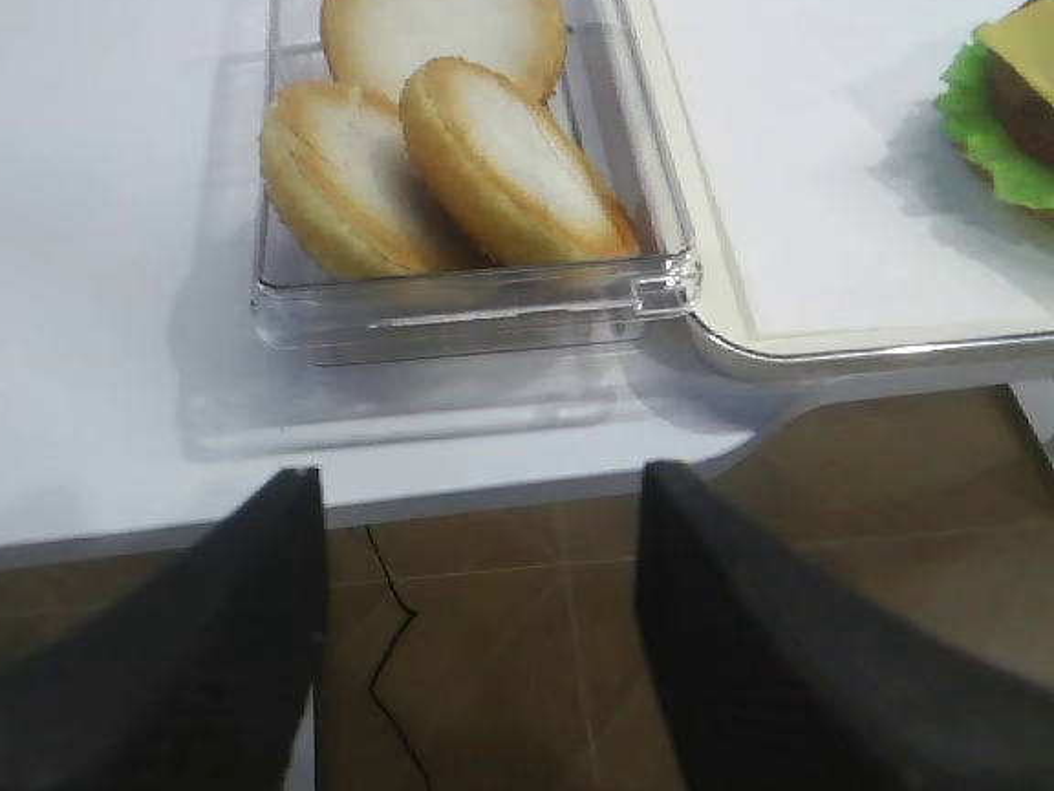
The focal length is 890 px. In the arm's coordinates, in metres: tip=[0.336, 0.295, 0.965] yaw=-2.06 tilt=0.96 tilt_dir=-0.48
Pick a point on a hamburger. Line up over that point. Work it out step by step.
Hamburger: at (994, 105)
Where the gripper would land: (477, 754)
Gap right in the image ≈ 0.189 m
Gap up in the image ≈ 0.208 m
Image right, in the arm's axes = (cos(yaw), sin(yaw)) = (cos(-2.06), sin(-2.06)) = (-0.470, -0.883)
Image up, in the arm's axes = (-sin(yaw), cos(yaw)) = (0.883, -0.470)
Move = gap right × image right + gap up × image up = 0.189 × (-0.470, -0.883) + 0.208 × (0.883, -0.470) = (0.095, -0.265) m
New position = tip + move = (0.336, 0.295) + (0.095, -0.265) = (0.431, 0.030) m
Length of the move = √(0.095² + (-0.265)²) = 0.282 m
Lined up before the move (within 0.02 m)? 0.282 ≥ 0.02, so no
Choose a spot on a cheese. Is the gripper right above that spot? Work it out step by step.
Cheese: at (1020, 39)
Where the gripper would land: (477, 754)
Gap right in the image ≈ 0.190 m
Gap up in the image ≈ 0.217 m
Image right, in the arm's axes = (cos(yaw), sin(yaw)) = (cos(-2.06), sin(-2.06)) = (-0.470, -0.883)
Image up, in the arm's axes = (-sin(yaw), cos(yaw)) = (0.883, -0.470)
Move = gap right × image right + gap up × image up = 0.190 × (-0.470, -0.883) + 0.217 × (0.883, -0.470) = (0.102, -0.270) m
New position = tip + move = (0.336, 0.295) + (0.102, -0.270) = (0.438, 0.025) m
Length of the move = √(0.102² + (-0.270)²) = 0.289 m
Lined up (within 0.02 m)? 0.289 ≥ 0.02, so no
